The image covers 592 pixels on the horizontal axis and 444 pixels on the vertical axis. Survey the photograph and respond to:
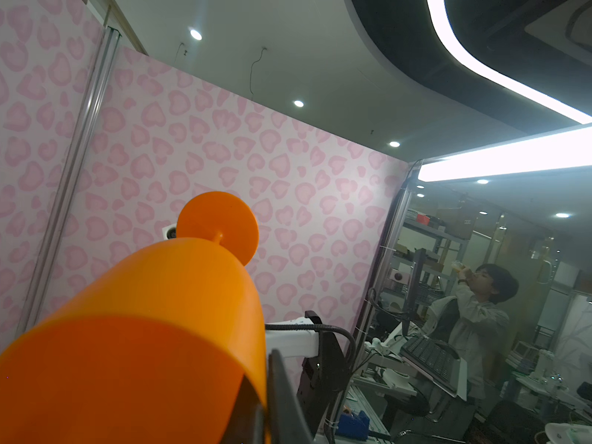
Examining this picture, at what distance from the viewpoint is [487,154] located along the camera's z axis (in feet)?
2.047

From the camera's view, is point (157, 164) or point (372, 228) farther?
point (372, 228)

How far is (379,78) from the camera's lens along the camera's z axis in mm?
2360

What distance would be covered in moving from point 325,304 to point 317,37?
204.0 cm

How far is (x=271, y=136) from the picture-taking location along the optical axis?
2.662 ft

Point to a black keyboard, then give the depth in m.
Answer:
[429, 355], 0.829 m

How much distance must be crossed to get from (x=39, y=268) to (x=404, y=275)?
112.8 cm

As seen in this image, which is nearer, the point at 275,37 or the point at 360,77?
the point at 275,37

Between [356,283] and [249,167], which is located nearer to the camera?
[249,167]

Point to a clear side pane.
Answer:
[551, 250]

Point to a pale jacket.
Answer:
[475,319]

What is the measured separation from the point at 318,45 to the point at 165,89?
71.94 inches

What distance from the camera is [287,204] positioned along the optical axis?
84.0cm

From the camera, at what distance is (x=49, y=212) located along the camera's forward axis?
62.5 cm

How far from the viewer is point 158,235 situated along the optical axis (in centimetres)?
74.2

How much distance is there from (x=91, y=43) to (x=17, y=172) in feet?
1.245

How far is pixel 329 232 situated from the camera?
0.877m

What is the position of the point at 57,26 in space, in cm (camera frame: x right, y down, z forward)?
(-55.0, -42.3, 50.3)

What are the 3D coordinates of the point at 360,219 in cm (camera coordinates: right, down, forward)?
(21.3, -0.7, 89.6)

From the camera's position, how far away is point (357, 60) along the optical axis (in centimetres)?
219.4
